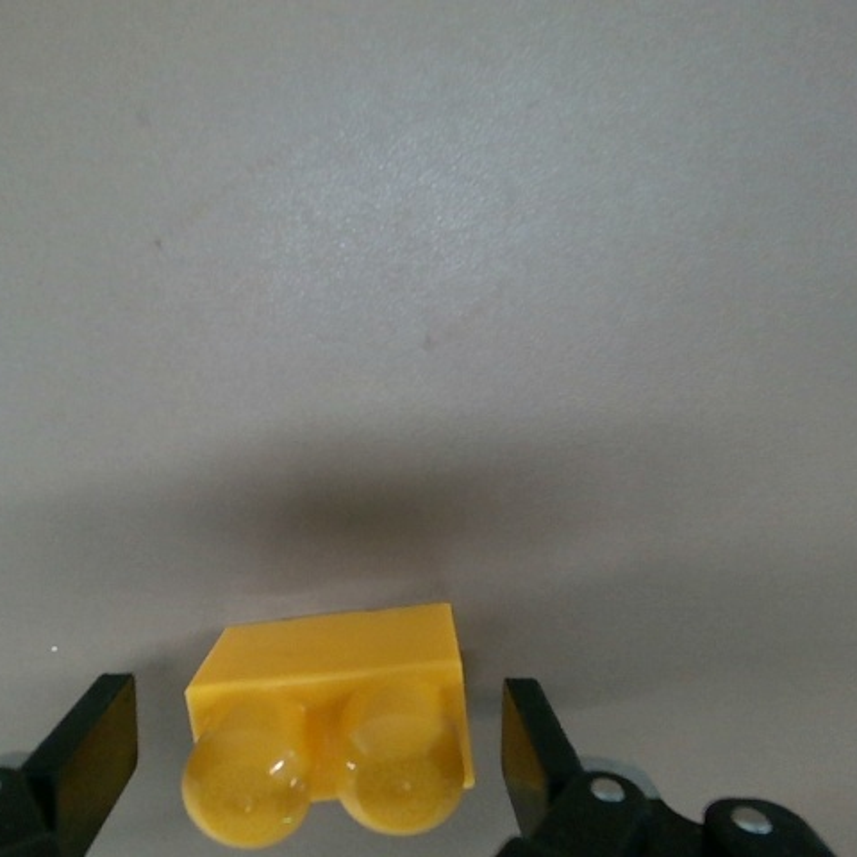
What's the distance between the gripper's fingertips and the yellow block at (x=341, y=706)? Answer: The fingertips are 1.5 centimetres from the yellow block at (x=341, y=706).
